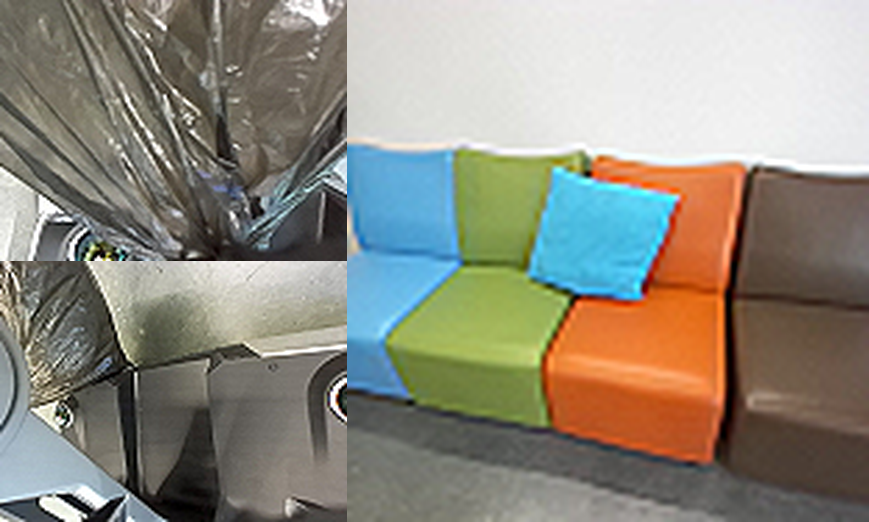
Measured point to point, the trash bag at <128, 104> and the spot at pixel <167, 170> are 1.6 inches apart.
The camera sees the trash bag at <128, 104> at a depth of 5.1 inches.
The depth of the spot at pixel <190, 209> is 4.8 inches.
